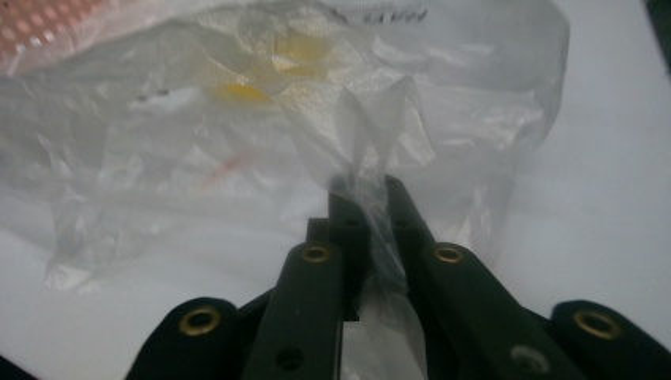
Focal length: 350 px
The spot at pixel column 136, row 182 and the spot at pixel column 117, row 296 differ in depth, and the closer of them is the spot at pixel column 117, row 296.
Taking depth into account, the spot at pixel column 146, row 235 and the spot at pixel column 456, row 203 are 16 cm apart.
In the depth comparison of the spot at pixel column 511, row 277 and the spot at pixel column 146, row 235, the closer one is the spot at pixel column 511, row 277.
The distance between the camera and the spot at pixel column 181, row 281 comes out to 16 cm.
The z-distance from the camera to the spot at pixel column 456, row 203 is 17 cm.
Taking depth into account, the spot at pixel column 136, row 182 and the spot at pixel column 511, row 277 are 20 cm apart.
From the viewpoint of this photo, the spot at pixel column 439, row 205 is 17 cm away.
